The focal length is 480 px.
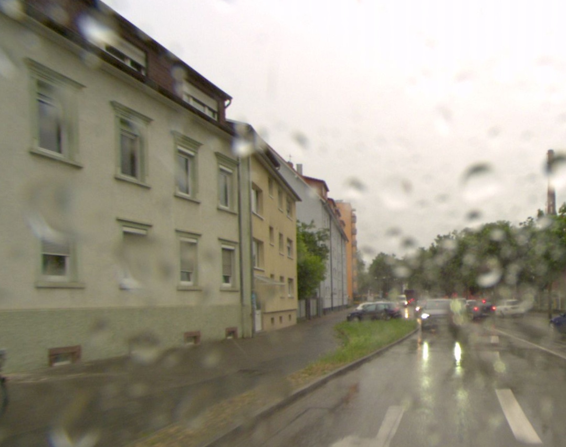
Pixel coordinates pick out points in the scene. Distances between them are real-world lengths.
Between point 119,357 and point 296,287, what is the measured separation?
19.0 m

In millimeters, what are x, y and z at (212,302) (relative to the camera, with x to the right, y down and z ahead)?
(-2588, 3231, 20362)

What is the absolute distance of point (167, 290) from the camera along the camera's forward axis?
719 inches

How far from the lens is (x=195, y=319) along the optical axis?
19270mm

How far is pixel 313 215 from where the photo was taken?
174ft

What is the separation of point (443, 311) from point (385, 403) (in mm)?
15846

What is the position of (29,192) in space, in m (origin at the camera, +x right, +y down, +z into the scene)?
(-5.97, -0.59, 14.38)

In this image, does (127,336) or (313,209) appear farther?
(313,209)

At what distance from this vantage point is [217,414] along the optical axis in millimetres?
7152

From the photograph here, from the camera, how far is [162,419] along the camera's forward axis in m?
7.35

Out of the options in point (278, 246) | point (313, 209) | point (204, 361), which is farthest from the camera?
point (313, 209)

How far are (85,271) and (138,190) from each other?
3.43m

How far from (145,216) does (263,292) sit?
28.6 ft

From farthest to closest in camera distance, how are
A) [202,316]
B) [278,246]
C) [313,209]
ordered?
[313,209] → [278,246] → [202,316]

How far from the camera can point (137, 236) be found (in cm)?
1748

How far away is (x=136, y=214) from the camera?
17444mm

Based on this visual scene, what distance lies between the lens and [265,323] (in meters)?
25.4

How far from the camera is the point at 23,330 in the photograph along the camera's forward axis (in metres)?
13.6

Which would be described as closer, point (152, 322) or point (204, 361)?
point (204, 361)

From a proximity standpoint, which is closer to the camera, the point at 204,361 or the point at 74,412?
the point at 74,412

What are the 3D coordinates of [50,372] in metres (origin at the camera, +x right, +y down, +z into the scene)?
(-5.75, 3.96, 13.96)

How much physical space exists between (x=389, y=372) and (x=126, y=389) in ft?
17.7

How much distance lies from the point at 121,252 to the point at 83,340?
2966 mm
